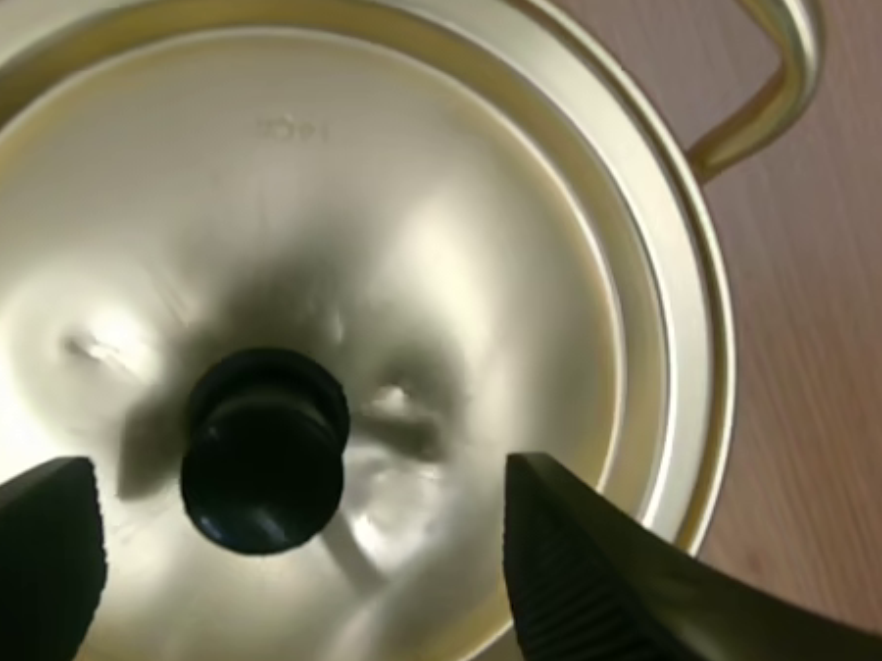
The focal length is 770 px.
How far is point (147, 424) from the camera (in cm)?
13.7
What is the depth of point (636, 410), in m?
0.150
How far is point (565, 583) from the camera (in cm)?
9.1
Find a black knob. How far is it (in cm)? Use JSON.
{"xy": [263, 448], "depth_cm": 11.1}
